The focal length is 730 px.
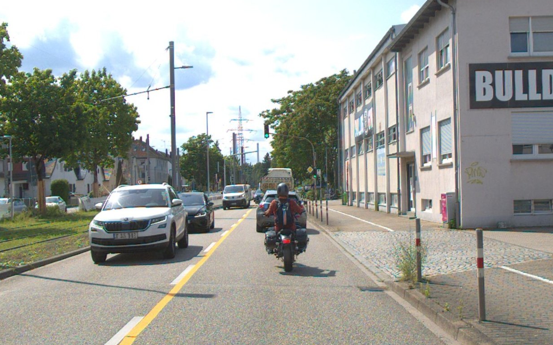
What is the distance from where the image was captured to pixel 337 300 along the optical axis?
33.8ft

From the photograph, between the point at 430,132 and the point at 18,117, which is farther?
the point at 18,117

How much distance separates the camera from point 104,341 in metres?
7.34

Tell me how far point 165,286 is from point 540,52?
55.9 feet

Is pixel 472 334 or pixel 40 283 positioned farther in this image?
pixel 40 283

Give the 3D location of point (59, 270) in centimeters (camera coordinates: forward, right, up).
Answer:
(1541, -461, -198)

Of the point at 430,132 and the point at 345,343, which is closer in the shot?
the point at 345,343

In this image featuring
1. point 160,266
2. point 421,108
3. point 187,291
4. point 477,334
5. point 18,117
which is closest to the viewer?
point 477,334

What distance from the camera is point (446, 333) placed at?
799cm

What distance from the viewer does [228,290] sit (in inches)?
437

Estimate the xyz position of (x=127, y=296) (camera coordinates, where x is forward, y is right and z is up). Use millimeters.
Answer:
(10665, -2192, -1743)

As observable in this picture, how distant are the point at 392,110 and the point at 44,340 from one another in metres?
30.4

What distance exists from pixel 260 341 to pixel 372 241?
13.3m

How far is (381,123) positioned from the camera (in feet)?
131

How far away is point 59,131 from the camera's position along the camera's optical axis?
1866 inches

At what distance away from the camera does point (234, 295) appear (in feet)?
34.7

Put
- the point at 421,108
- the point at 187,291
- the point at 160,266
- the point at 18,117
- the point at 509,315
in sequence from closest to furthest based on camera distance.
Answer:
the point at 509,315
the point at 187,291
the point at 160,266
the point at 421,108
the point at 18,117

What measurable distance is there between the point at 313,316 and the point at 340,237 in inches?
558

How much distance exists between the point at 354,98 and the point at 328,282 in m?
39.2

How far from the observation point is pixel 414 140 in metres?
31.5

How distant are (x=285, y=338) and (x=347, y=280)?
5153 millimetres

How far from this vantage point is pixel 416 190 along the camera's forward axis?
30986mm

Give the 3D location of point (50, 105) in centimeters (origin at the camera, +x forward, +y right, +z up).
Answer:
(4601, -1426, 401)
